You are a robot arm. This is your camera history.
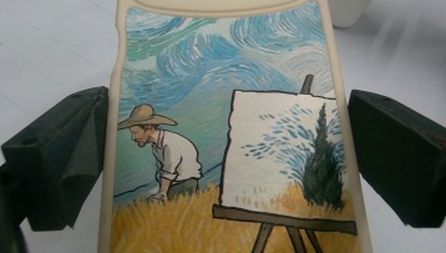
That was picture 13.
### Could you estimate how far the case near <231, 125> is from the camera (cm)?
8.6 cm

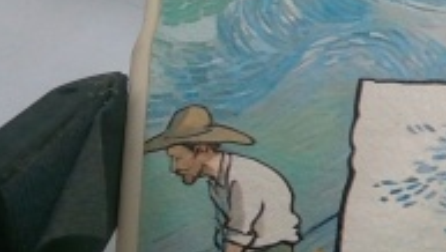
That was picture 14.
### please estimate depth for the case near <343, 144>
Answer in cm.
8.4 cm

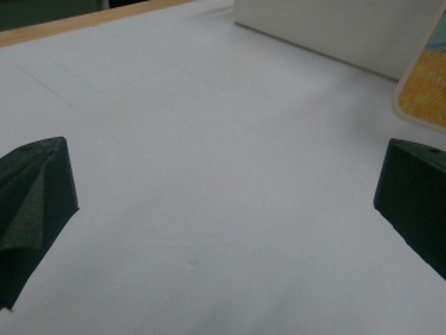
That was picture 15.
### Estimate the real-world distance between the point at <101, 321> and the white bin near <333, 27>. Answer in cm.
36.2 cm

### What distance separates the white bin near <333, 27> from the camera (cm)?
34.8 cm

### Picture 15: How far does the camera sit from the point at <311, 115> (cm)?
28.2 cm

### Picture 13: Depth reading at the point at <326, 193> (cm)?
8.1 cm

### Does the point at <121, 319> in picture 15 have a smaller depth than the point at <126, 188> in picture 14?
no

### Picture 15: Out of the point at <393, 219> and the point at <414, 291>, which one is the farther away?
the point at <414, 291>

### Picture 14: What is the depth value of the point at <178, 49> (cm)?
9.6 cm

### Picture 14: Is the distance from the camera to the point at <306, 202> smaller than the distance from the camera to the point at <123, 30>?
yes

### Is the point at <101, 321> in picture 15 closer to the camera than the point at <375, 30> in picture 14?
no

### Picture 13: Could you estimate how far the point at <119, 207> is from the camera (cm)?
7.4 cm

